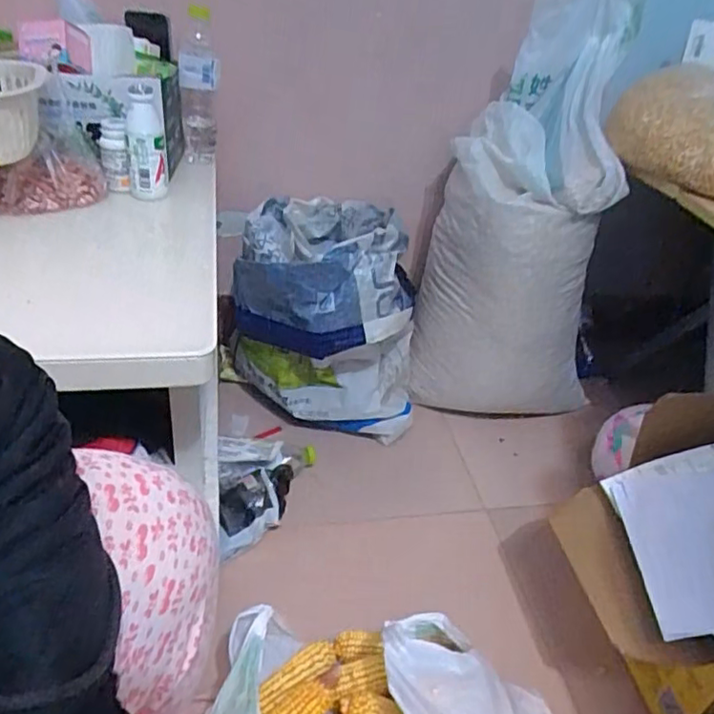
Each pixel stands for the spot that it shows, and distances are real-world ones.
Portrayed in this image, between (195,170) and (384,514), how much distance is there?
67.7 centimetres

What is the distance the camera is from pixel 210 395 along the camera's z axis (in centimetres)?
93.0

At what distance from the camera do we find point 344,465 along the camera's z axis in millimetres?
1123

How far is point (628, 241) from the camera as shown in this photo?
3.964 feet

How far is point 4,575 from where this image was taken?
0.25 meters

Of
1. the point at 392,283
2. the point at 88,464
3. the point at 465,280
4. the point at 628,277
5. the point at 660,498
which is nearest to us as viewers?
the point at 88,464

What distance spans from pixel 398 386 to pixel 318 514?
1.026ft

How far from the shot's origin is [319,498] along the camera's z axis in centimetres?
104.7

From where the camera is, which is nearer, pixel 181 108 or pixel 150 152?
pixel 150 152

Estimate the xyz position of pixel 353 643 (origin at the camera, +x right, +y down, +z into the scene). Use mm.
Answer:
(-4, 374, 795)

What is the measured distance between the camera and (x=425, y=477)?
1.12 meters

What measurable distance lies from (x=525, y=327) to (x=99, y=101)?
754 millimetres

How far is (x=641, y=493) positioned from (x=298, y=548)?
0.51 meters

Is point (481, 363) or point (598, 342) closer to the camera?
point (481, 363)

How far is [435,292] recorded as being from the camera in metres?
1.17

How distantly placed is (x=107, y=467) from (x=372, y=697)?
19.51 inches

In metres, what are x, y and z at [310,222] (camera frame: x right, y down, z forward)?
(-0.090, -0.260, 1.181)

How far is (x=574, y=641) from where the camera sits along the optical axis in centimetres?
90.6

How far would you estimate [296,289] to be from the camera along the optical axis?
0.95 metres

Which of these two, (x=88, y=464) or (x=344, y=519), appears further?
(x=344, y=519)

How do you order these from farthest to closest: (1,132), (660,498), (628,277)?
(628,277)
(660,498)
(1,132)

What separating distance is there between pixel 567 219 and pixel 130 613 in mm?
862

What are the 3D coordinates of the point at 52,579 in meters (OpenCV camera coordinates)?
(-0.131, 0.096, 0.263)
